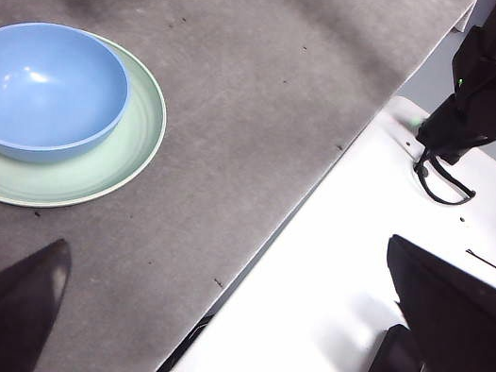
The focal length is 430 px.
To grasp the green plate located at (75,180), the jaws have to slide left.
To be level with the green plate, the gripper must still advance 0.23 metres.
The straight-line distance between the gripper tips and the blue bowl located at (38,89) is 0.36 metres.
